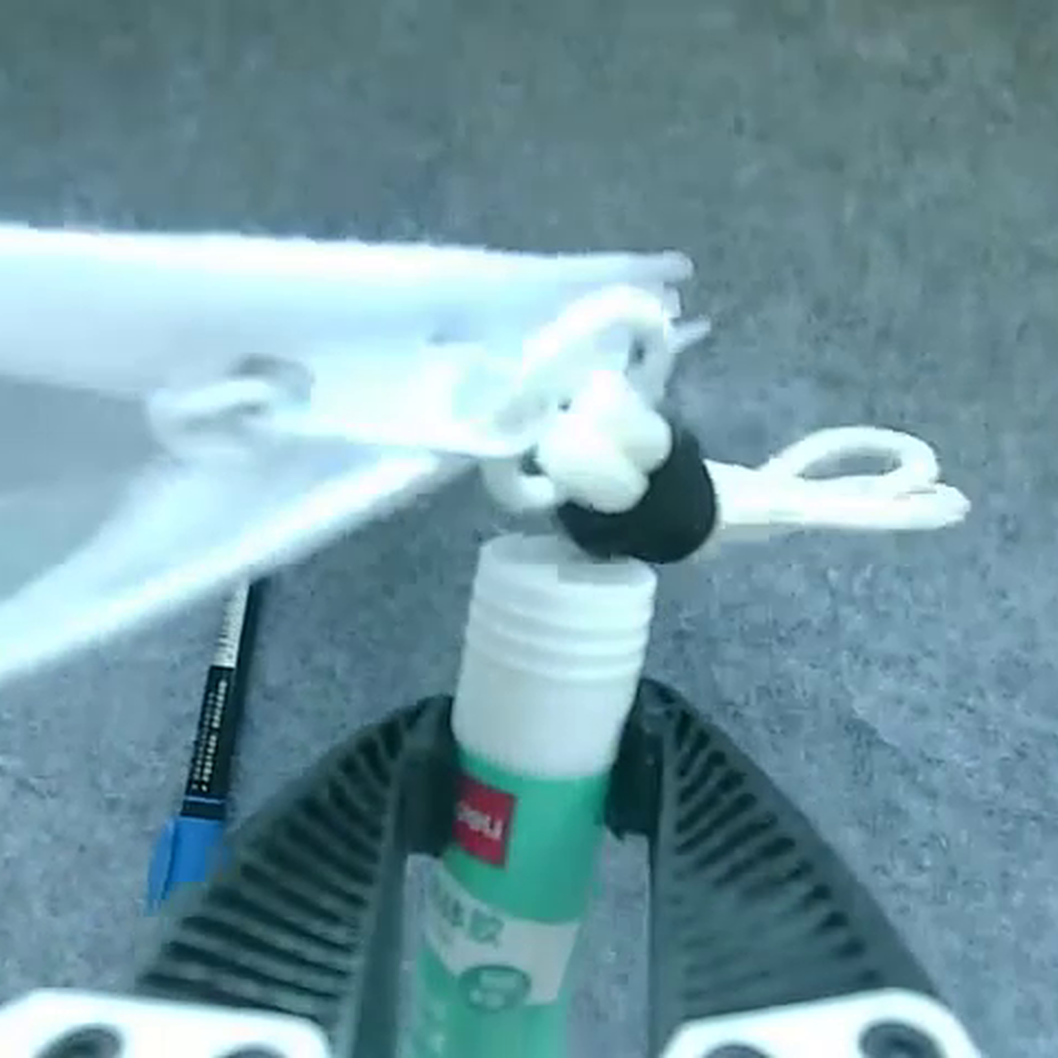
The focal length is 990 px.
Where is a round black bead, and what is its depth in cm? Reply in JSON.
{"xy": [651, 503], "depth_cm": 11.4}
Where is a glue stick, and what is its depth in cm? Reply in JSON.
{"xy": [554, 640], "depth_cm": 11.2}
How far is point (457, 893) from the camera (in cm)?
12.0
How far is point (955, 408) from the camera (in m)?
0.267
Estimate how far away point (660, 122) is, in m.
0.310
